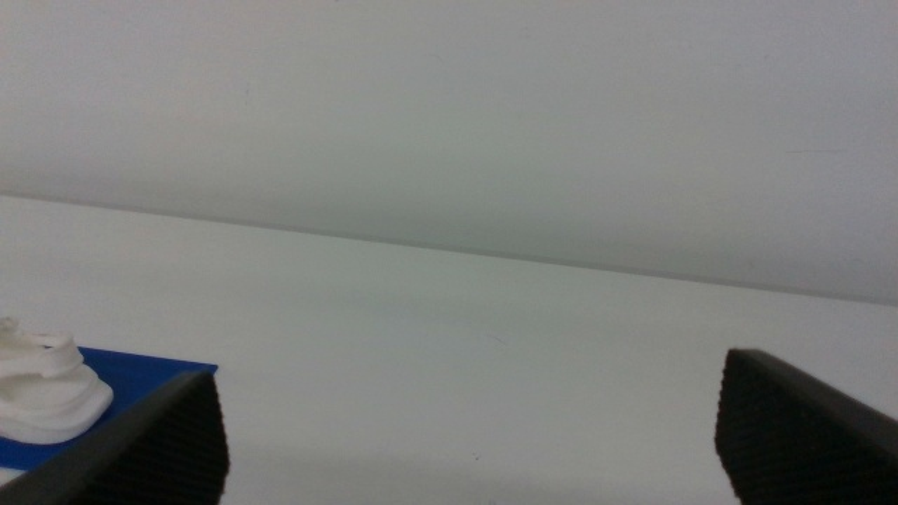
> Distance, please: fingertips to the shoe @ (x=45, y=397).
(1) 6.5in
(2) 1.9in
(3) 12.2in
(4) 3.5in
3
